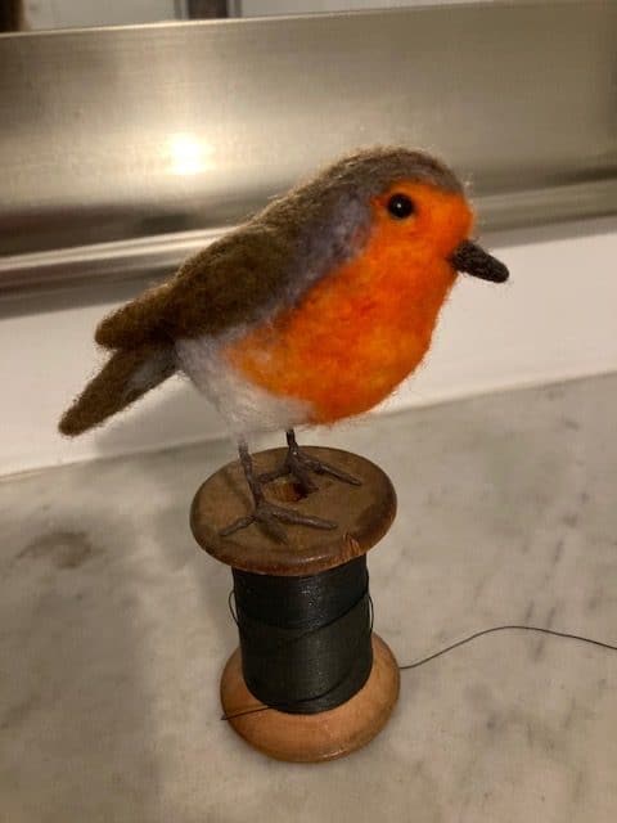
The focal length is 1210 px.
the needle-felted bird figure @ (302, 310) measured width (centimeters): 4.4
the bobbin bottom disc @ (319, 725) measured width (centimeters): 3.2
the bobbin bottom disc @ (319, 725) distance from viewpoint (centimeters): 23.5
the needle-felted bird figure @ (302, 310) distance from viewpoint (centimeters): 19.1
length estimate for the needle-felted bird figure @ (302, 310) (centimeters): 7.4
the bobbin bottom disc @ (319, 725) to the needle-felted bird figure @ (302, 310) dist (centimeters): 8.9
